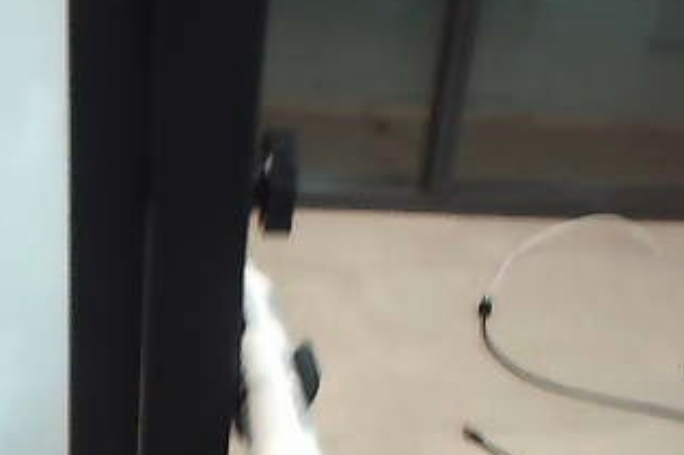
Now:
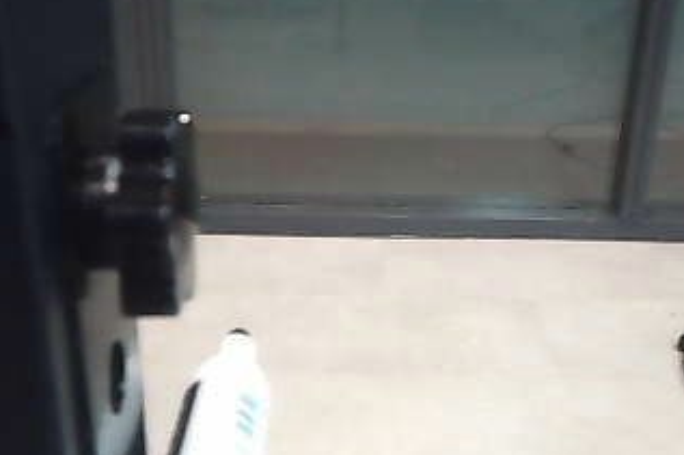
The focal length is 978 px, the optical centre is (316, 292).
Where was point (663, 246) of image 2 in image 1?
[466, 218]
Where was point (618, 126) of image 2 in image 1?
[429, 106]
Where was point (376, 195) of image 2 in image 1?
hidden
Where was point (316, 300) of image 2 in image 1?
hidden
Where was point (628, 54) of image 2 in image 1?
[439, 41]
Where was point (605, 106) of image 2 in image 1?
[418, 88]
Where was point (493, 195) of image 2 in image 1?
[315, 167]
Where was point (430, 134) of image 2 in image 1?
hidden
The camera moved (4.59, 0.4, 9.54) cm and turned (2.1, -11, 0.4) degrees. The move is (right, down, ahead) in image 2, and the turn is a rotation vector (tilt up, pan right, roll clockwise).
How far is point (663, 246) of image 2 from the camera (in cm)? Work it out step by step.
Same point in image 1: (466, 218)
Lens distortion: small
With the camera's turn undone = (466, 218) rotated by (-2.1, 11, -0.4) degrees = (666, 250)
Disparity in y = 250 - 246 = 4 px, too small to triangulate
Depth by eye ≈ 222.5 cm
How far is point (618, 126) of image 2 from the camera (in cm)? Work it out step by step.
Same point in image 1: (429, 106)
Lens distortion: small
With the camera's turn undone = (429, 106) rotated by (-2.1, 11, -0.4) degrees = (623, 135)
Disparity in y = 135 - 126 = 9 px, too small to triangulate
Depth by eye ≈ 210.2 cm
